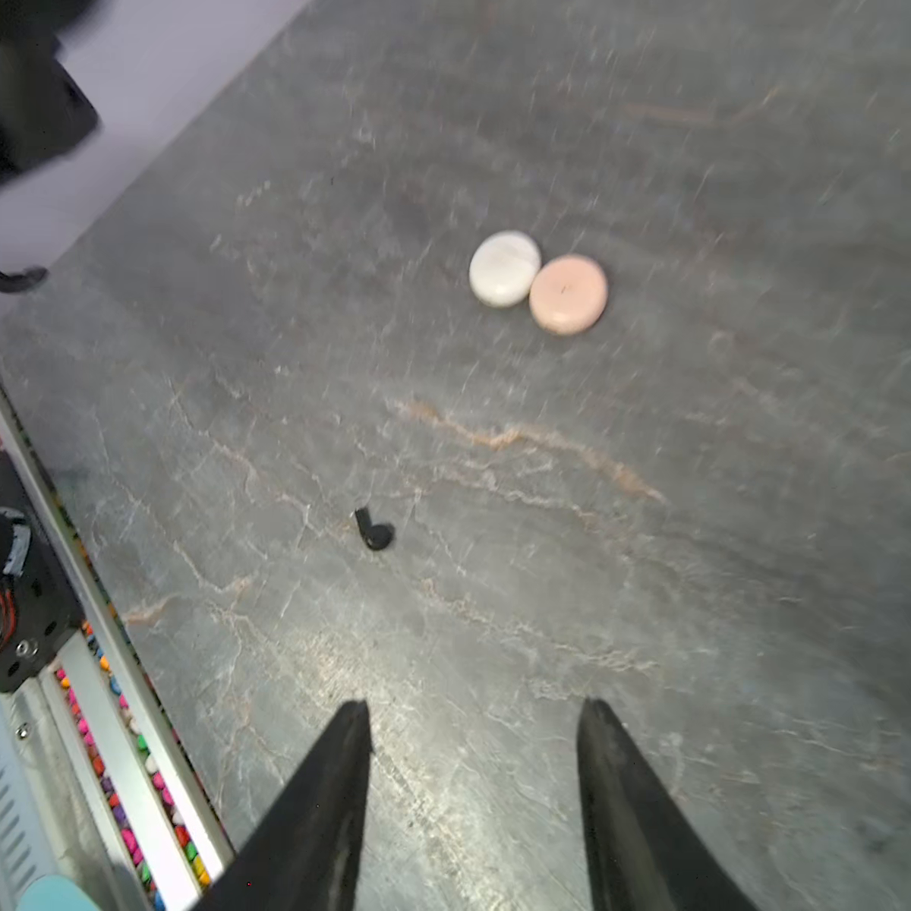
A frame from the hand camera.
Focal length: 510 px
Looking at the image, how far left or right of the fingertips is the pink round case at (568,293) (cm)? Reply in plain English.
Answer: For the pink round case at (568,293): 6.2 cm right.
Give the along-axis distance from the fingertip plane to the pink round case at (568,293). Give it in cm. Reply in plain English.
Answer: That'd be 27.0 cm.
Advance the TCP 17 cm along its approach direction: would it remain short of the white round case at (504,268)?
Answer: yes
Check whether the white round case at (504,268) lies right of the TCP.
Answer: yes
